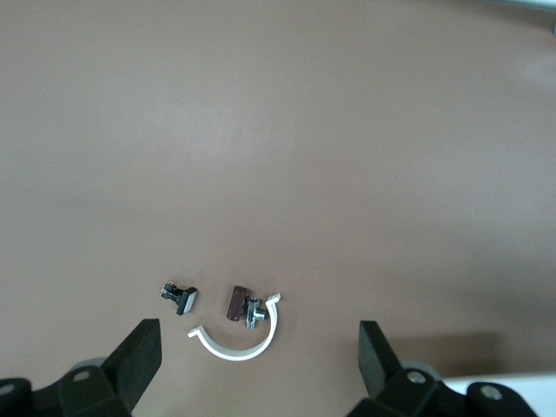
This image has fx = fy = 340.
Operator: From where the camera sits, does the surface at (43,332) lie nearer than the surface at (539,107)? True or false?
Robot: False.
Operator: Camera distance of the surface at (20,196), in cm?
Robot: It's 68.4 cm away.
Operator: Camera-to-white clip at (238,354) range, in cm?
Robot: 65.7 cm.
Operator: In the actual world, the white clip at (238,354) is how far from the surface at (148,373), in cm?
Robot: They're about 56.4 cm apart.
